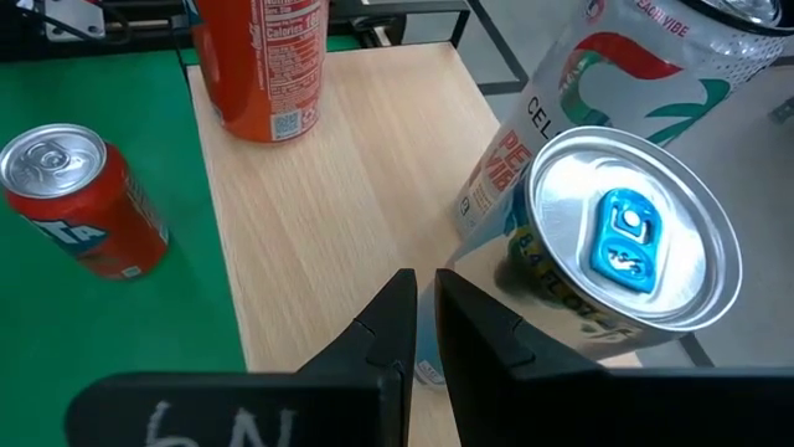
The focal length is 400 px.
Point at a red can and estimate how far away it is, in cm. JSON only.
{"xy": [257, 36], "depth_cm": 17.1}
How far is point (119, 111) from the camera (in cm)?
40.2
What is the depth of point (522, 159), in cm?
16.5
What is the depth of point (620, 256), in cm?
9.0
